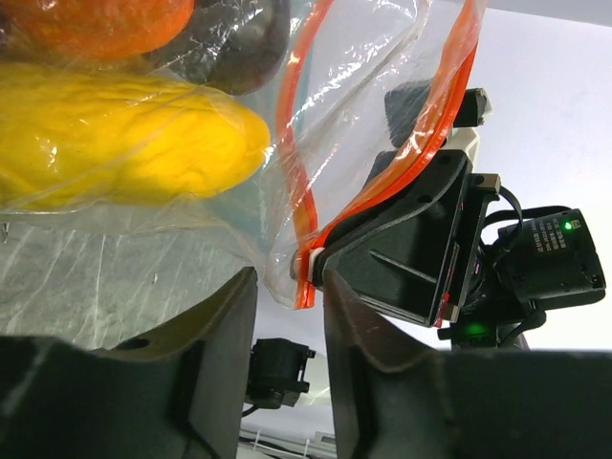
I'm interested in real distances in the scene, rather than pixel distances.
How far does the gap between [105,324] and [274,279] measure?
194mm

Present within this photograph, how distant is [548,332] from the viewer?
2.455ft

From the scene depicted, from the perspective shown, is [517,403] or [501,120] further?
[501,120]

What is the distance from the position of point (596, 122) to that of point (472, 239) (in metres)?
0.77

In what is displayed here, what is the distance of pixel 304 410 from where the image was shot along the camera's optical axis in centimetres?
81.5

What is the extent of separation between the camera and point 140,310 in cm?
33.2

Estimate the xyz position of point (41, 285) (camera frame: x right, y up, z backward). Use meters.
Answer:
(-0.149, -0.030, -0.210)

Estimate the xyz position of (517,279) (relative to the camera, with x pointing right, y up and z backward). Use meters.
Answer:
(0.145, -0.032, -0.253)

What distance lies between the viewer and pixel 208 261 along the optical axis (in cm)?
50.0

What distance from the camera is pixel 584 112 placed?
2.485 feet

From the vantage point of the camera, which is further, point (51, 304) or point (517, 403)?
point (51, 304)

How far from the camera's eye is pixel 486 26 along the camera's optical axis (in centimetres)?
78.1

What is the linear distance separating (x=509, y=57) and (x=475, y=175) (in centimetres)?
72.7

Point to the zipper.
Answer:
(442, 96)

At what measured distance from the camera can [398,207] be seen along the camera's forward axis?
194 mm

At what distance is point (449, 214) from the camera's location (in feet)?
0.67

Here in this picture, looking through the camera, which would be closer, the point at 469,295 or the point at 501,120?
the point at 469,295

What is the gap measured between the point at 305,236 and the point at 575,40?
0.91 metres
